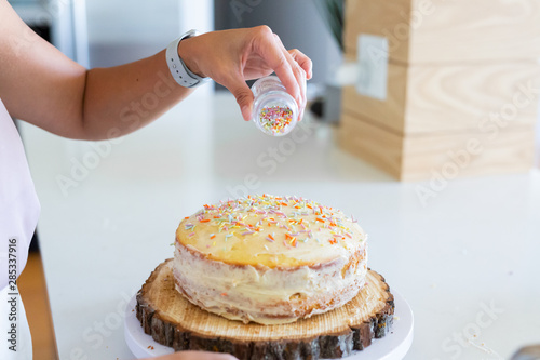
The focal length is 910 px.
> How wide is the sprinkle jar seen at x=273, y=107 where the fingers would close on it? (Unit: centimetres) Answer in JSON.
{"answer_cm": 4.8}
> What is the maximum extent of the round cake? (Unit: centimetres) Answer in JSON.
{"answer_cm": 18.6}
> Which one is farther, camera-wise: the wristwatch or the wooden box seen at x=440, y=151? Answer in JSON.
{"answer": "wooden box"}
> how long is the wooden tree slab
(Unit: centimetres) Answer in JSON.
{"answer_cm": 23.9}
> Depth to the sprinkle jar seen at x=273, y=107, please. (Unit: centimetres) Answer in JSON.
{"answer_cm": 96.3}
